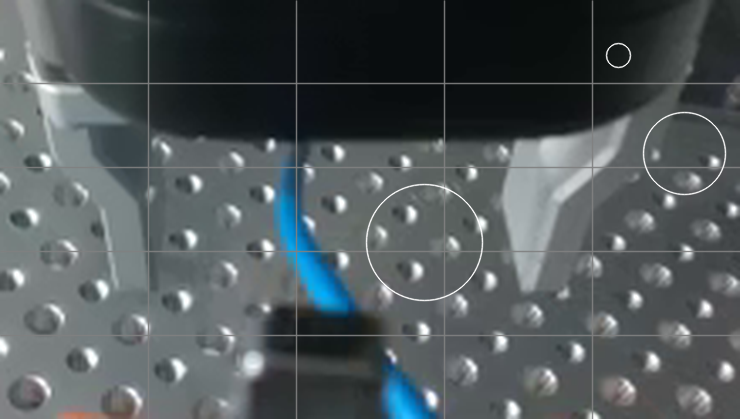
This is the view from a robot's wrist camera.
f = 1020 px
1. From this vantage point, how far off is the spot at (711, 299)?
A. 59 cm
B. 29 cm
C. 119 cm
B
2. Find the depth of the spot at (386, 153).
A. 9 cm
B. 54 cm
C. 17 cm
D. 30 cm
D
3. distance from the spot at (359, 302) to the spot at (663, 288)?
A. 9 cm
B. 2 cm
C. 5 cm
A
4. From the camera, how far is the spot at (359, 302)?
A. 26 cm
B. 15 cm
A
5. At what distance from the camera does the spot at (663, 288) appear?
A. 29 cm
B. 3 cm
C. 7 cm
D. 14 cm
A
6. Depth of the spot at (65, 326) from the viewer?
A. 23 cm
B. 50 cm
A
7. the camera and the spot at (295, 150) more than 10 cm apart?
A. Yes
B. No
A
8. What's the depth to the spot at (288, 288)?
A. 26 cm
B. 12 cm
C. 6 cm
A
